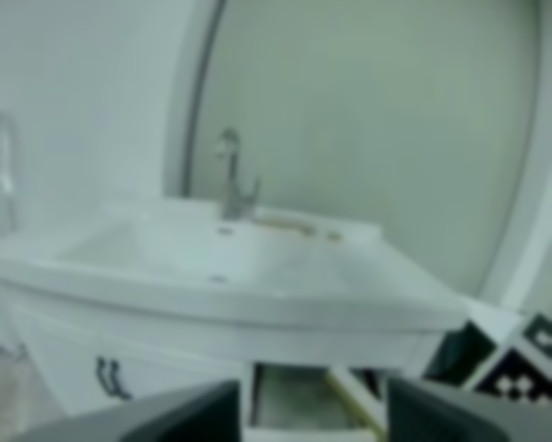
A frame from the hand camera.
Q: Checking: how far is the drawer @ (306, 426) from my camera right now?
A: 40.2cm
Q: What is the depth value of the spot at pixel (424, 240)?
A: 86.0cm
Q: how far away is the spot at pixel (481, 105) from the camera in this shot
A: 71.7cm
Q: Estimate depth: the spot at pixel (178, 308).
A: 28.3cm
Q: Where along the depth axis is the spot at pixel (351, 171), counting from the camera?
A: 84.3cm
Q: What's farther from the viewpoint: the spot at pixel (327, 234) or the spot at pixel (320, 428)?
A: The spot at pixel (327, 234)
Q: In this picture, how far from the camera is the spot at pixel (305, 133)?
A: 83.5cm
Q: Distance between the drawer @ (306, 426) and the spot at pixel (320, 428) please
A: 3.5cm
